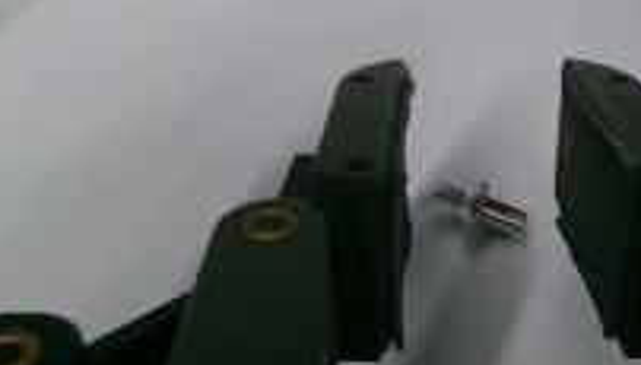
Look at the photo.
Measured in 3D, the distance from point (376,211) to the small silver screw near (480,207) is 0.049m.
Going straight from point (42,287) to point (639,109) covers 0.090m.
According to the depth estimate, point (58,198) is 0.120m from the camera.
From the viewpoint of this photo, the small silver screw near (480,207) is 0.117m away.
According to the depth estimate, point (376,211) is 0.073m from the camera.
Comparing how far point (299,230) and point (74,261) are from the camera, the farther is point (74,261).
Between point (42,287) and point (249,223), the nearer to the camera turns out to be point (249,223).
